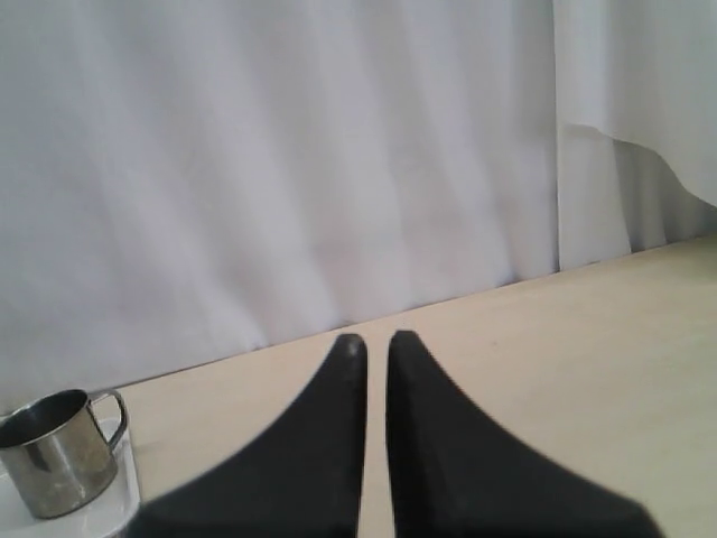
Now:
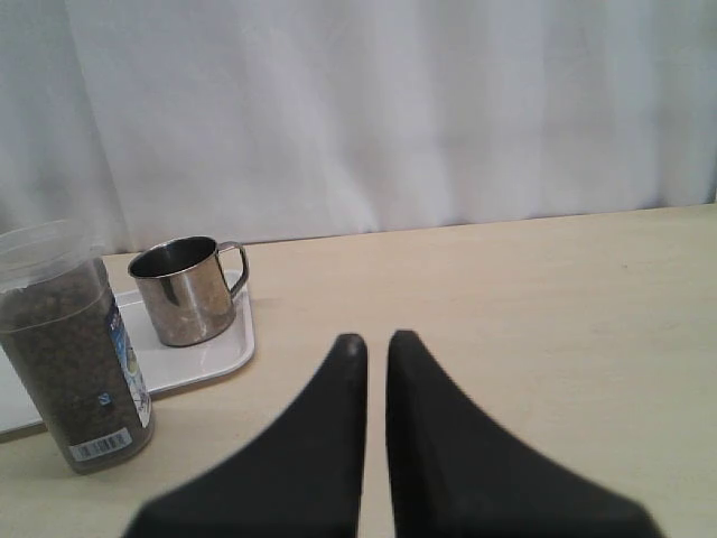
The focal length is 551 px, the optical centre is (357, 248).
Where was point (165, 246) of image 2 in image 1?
[28, 408]
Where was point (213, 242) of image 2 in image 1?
[83, 394]
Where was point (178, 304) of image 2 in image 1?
[49, 469]
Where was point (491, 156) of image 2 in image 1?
[361, 258]
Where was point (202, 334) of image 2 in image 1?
[80, 498]
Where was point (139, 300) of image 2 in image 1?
[3, 474]
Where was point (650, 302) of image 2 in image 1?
[519, 372]
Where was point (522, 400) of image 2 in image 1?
hidden
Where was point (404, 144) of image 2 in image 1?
[278, 258]
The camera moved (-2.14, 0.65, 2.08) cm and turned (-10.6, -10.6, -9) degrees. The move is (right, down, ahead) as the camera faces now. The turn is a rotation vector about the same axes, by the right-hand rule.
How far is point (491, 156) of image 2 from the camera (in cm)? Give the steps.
Same point in image 1: (361, 258)
Lens distortion: small
With the camera's turn undone = (361, 258) rotated by (10.6, 10.6, 9) degrees = (471, 163)
Parallax in x = 471 - 491 = -20 px
Pixels from centre = 471 - 357 = 114 px
Depth = (focal length * move right - pixels from centre * move ahead) / parallax = (551 * (-2.14) - 114 * 2.08) / (-20) = (-1179.14 - 237.12) / (-20) = -1416.26 / (-20) = 70.8 cm
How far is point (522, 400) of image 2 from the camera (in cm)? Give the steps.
Same point in image 1: hidden, so can't triangulate
Depth ≈ 43.0 cm
